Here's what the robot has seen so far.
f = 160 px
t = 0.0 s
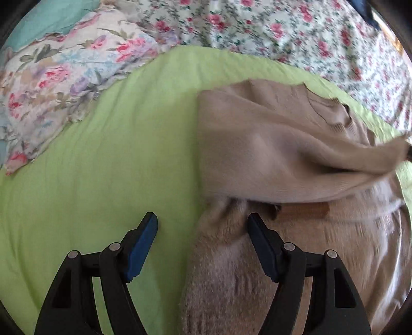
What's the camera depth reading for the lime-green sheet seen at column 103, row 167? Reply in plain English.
About 0.146 meters.
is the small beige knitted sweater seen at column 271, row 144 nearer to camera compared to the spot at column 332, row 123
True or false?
True.
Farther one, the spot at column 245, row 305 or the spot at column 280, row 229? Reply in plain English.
It's the spot at column 280, row 229.
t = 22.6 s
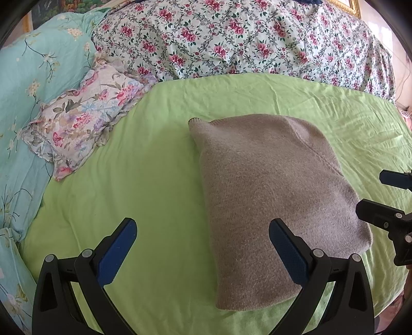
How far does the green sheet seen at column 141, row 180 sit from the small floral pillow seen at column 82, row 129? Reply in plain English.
Around 0.262 meters.
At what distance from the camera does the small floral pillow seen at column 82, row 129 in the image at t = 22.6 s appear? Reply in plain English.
I'd say 0.334 meters.
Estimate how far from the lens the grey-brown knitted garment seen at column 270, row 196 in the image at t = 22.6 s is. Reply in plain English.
I'd say 0.162 meters.
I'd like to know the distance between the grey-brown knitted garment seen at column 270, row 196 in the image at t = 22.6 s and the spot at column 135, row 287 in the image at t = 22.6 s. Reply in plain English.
About 0.213 meters.
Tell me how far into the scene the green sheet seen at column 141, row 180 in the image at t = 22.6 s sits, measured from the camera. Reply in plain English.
Around 0.279 meters.
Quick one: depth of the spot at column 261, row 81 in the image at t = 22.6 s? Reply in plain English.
Approximately 0.417 meters.
